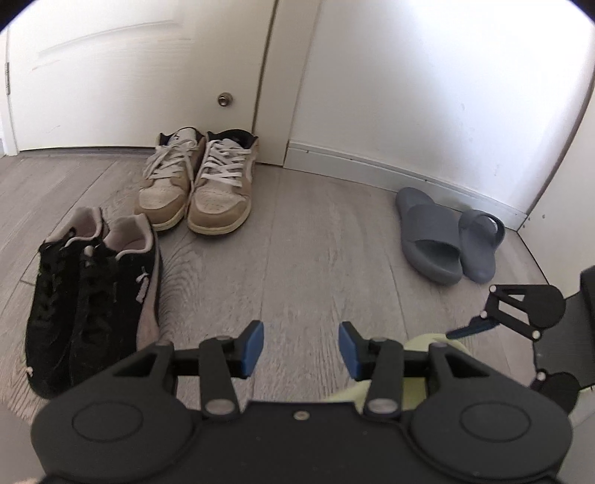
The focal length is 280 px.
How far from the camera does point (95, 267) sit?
20.7 centimetres

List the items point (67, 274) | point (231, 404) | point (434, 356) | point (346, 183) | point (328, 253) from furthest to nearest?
point (346, 183) → point (328, 253) → point (67, 274) → point (434, 356) → point (231, 404)

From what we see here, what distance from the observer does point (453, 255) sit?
43.1 cm

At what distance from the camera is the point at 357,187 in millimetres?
579

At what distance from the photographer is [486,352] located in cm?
34.7

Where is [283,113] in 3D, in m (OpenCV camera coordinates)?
(-0.037, -0.282, 0.483)

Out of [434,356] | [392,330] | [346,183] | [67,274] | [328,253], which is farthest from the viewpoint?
[346,183]

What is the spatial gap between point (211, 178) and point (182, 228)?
0.287 feet

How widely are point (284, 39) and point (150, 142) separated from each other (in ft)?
1.156

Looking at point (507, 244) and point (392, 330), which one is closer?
point (392, 330)

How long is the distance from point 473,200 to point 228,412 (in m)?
0.747

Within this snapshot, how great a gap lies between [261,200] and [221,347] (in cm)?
41.0

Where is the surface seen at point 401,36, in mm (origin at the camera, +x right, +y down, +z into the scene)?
(184, -414, 369)

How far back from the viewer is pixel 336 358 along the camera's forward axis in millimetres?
301

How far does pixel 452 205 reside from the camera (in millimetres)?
626

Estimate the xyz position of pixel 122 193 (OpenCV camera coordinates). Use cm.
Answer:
(-32.8, -12.1, 42.1)

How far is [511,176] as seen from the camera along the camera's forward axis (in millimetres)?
563

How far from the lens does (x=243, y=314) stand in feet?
1.041

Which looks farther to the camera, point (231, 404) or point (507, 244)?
point (507, 244)

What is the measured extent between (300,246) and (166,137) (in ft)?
1.005

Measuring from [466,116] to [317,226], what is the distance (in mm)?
418

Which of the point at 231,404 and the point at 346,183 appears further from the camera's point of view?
the point at 346,183

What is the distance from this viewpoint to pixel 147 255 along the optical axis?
25.8cm
